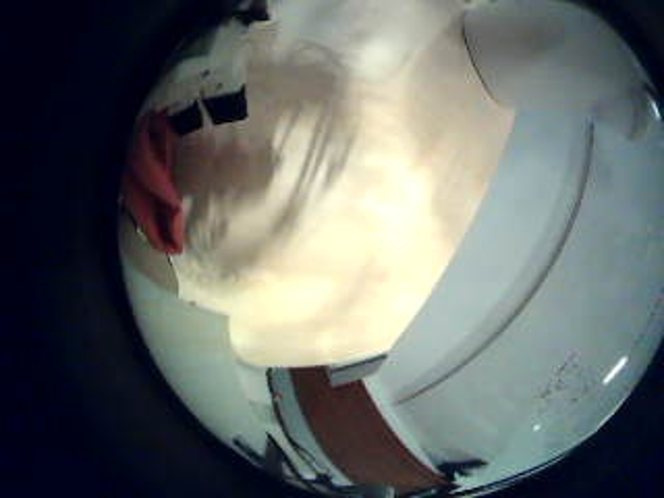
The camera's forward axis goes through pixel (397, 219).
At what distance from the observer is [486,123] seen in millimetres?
171

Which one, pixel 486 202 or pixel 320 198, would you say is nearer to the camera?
pixel 320 198

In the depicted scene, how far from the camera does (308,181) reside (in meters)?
0.104

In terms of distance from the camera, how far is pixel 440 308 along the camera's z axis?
2.340 ft

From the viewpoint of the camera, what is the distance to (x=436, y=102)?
12.7 cm

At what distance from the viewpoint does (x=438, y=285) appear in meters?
0.749

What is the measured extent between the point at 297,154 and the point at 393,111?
82 millimetres

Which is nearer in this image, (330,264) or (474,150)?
(330,264)

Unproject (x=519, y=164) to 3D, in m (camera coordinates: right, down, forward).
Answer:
(0.511, -0.229, 0.528)

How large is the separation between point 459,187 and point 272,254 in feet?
0.710

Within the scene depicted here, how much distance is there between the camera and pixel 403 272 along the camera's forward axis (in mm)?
206

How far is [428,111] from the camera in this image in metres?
0.127

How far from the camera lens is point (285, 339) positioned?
0.488ft

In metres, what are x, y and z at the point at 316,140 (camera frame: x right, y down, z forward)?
(-0.058, -0.056, 0.095)

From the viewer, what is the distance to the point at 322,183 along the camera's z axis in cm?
11.0

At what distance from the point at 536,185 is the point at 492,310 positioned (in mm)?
535

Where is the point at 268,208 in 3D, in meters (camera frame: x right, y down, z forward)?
(-0.097, -0.008, 0.095)

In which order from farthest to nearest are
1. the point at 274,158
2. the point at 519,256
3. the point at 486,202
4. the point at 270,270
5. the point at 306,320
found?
the point at 486,202 > the point at 519,256 > the point at 306,320 > the point at 270,270 > the point at 274,158

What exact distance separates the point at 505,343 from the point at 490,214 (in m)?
0.553

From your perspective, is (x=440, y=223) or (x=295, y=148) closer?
(x=295, y=148)

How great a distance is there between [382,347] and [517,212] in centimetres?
64.8

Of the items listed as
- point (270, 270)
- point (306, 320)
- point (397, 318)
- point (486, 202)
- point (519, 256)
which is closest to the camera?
point (270, 270)

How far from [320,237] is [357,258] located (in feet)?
0.153
